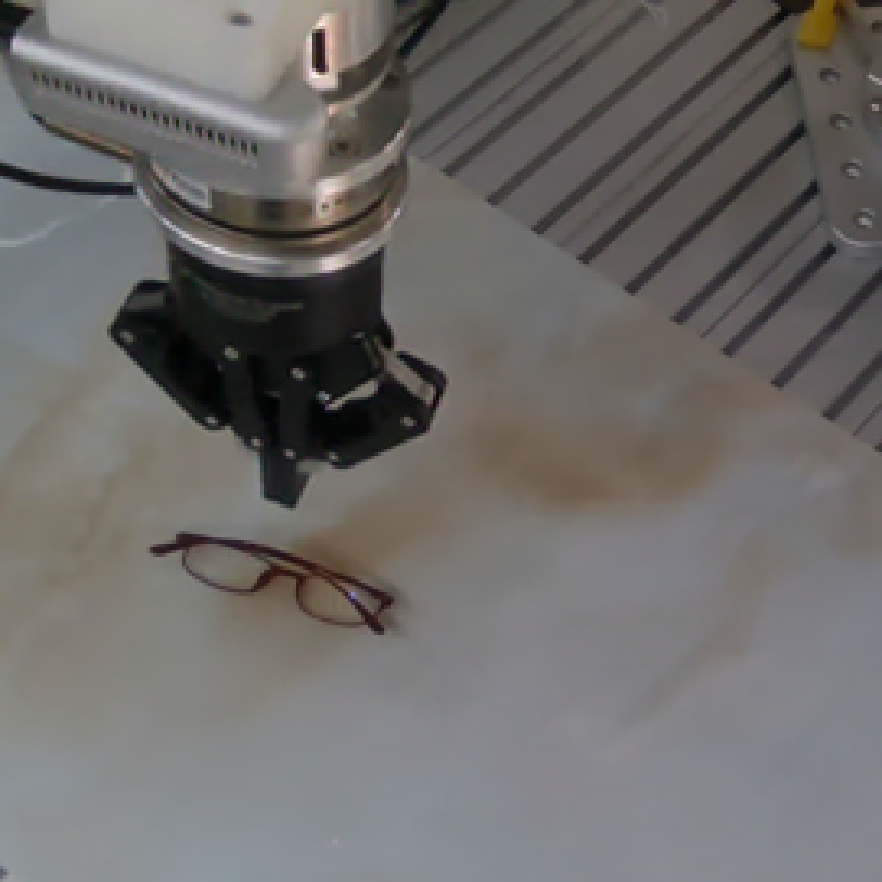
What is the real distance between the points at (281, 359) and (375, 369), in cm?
3.7
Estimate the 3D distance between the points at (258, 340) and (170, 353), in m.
0.079
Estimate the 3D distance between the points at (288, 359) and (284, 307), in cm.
5.1
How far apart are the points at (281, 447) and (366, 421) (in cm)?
5.6
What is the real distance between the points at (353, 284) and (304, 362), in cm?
5.1
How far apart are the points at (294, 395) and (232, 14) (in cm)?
17.8
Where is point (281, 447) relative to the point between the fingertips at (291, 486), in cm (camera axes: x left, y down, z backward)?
-0.3, -1.4, 2.8
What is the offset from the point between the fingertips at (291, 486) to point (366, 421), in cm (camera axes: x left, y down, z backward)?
-4.5, -2.1, 6.4
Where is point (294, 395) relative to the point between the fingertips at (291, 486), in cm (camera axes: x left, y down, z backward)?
-2.1, -3.0, 8.0
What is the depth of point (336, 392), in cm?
57.6
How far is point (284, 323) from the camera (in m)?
0.517
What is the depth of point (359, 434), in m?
0.592
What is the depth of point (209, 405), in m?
0.600
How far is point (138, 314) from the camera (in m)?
0.575
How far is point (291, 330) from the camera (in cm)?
52.0
